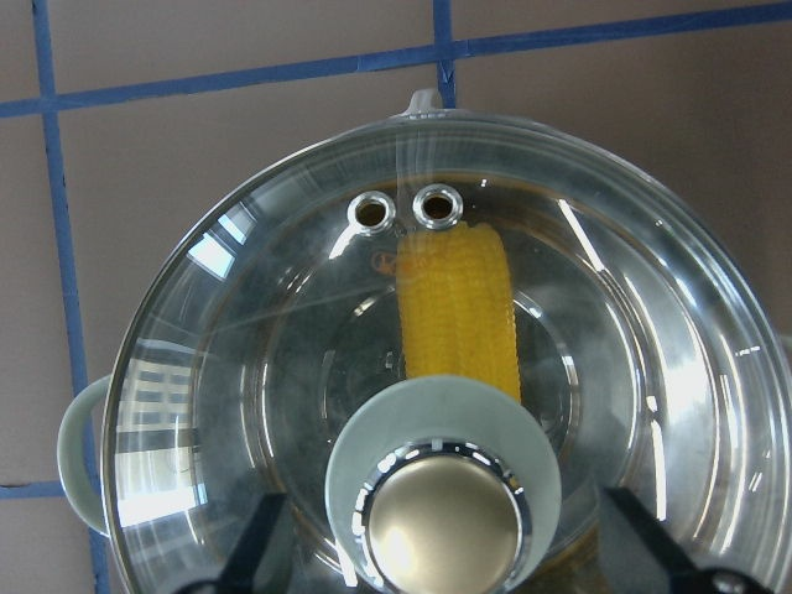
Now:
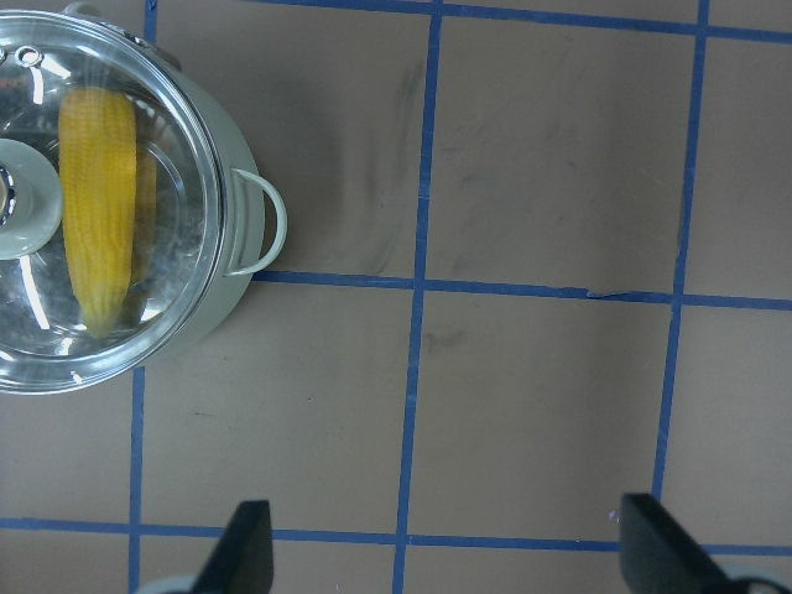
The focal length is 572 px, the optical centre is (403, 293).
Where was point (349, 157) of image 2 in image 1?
[774, 251]
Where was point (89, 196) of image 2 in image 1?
hidden
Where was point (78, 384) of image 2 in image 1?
out of view
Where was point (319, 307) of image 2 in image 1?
hidden
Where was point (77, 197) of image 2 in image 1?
hidden
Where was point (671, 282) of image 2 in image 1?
out of view
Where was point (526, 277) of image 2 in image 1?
out of view
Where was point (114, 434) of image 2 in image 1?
out of view
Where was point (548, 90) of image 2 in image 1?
out of view
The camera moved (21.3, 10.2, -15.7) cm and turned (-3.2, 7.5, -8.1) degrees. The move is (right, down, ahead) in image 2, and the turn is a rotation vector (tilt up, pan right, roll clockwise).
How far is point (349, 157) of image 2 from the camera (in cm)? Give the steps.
Same point in image 1: (774, 251)
Lens distortion: small
Without the rotation = (774, 251) rotated by (3.2, -7.5, 8.1) degrees = (681, 267)
Shift in x = 681 - 349 = 332 px
Pixels from centre = 681 - 403 = 278 px
Depth = (focal length * move right - pixels from centre * move ahead) / shift = (572 * 21.3 - 278 * (-15.7)) / 332 = (12183.6 - (-4364.6)) / 332 = 16548.2 / 332 = 49.8 cm
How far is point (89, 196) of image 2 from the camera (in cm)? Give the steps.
Same point in image 1: hidden, so can't triangulate
Depth by eye ≈ 39.0 cm
